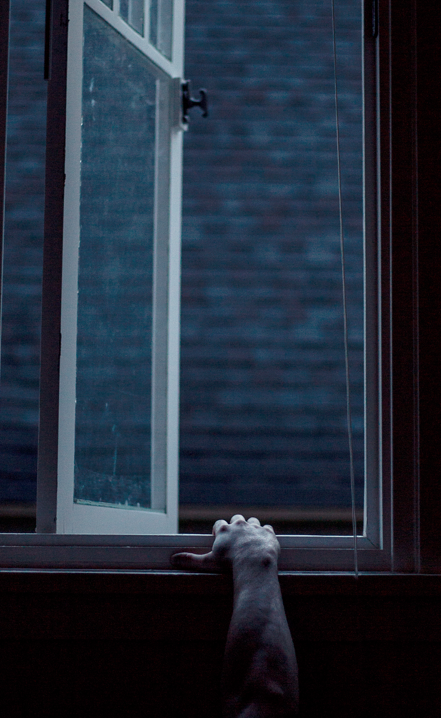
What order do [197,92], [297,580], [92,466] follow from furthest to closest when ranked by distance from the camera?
1. [197,92]
2. [92,466]
3. [297,580]

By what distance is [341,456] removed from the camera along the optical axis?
4529mm

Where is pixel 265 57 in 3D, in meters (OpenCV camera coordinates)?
(0.23, -1.54, 4.82)

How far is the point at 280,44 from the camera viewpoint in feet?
15.9

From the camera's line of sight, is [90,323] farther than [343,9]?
No

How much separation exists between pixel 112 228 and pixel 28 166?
102 inches

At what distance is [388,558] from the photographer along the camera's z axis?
171 centimetres

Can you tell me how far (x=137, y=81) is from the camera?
7.21 feet

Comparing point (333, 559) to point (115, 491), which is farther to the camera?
point (115, 491)

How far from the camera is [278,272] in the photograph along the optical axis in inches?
182

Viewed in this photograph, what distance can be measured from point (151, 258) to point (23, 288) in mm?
2250

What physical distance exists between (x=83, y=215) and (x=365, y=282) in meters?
0.59

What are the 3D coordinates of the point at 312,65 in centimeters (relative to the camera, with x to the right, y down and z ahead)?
(47, -151, 485)

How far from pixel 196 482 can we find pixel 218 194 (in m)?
1.41

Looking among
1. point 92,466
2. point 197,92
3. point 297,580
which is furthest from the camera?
point 197,92

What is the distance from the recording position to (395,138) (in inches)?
67.3

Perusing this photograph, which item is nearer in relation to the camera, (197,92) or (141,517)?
(141,517)

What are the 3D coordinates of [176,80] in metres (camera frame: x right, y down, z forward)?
(-0.11, -0.71, 2.40)

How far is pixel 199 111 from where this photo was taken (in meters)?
4.54

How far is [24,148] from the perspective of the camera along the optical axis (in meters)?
4.54

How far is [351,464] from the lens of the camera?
64.5 inches

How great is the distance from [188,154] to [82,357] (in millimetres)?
2941

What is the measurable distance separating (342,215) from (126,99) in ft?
2.08
